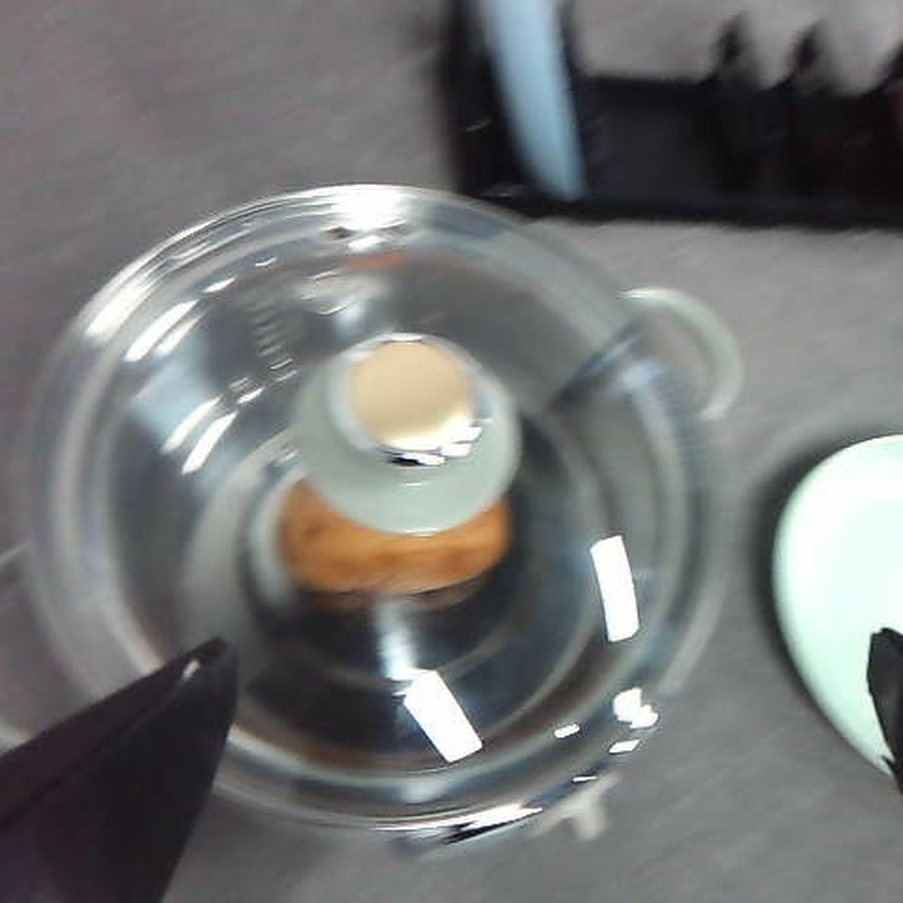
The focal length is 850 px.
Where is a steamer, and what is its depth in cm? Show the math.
Pixel: (145, 469)
Endpoints: (28, 420), (721, 595)
Span in pixels = √((721 − 28)² + (595 − 420)²) = 715 px
Real span ≈ 24.8 cm
Depth = focal length × real span / span in pixels = 850 × 24.8 / 715 = 29.5 cm
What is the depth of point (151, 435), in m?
0.324
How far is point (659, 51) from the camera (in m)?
0.629
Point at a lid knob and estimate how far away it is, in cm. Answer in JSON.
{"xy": [405, 433], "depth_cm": 25.4}
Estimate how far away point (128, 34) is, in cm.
53.9
